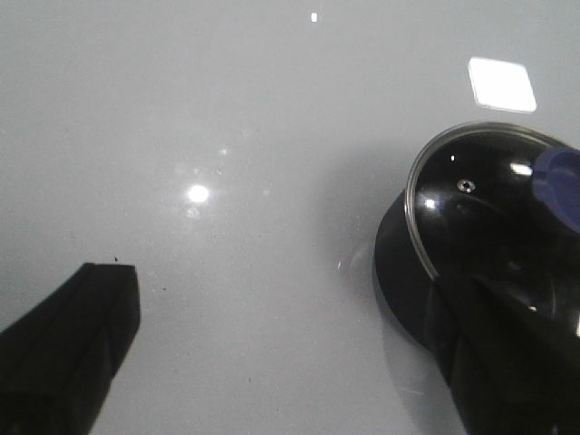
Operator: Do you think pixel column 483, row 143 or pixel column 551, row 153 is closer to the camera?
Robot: Pixel column 551, row 153
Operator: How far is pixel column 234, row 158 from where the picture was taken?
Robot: 39.2 centimetres
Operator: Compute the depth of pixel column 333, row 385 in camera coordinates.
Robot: 31.6 centimetres
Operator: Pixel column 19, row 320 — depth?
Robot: 9.8 centimetres
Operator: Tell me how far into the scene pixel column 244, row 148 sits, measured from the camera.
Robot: 39.8 centimetres
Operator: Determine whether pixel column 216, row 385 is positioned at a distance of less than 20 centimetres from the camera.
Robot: Nope
